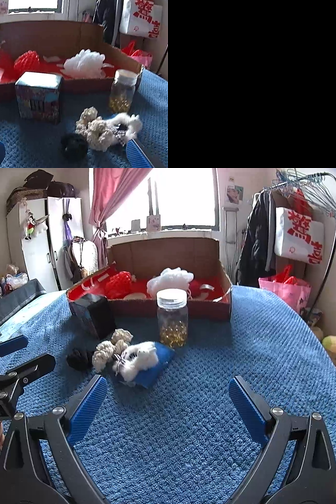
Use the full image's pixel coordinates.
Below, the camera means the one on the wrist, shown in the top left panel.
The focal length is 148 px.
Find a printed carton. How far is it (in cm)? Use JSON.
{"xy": [38, 97], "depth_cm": 21.3}
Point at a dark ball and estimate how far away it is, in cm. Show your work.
Location: (74, 147)
Edges: (61, 149), (88, 145)
Apparent size = √((88 − 61)² + (149 − 145)²) = 27 px
True size ≈ 3.2 cm
Depth = focal length × true size ÷ apparent size = 148 × 3.2 ÷ 27 = 17.5 cm
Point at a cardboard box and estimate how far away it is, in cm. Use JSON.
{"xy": [50, 39], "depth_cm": 48.6}
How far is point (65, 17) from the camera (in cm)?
178.9
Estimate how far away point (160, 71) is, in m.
1.046
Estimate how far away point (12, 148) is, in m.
0.182
